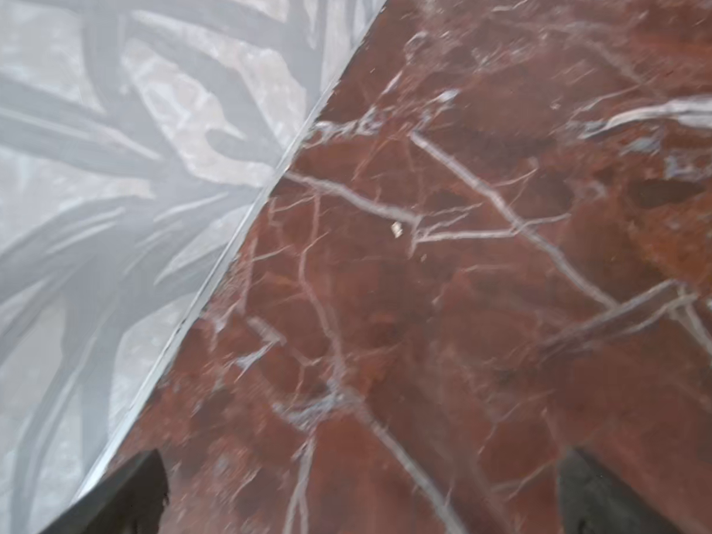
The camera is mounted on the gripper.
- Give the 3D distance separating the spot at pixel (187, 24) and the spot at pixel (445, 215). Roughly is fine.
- 20 centimeters
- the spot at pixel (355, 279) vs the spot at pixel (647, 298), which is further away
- The spot at pixel (355, 279)
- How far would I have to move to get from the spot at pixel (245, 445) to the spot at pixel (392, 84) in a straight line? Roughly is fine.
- 22 centimeters
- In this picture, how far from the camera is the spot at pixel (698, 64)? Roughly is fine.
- 19 centimeters
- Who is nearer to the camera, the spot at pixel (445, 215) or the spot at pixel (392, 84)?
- The spot at pixel (445, 215)
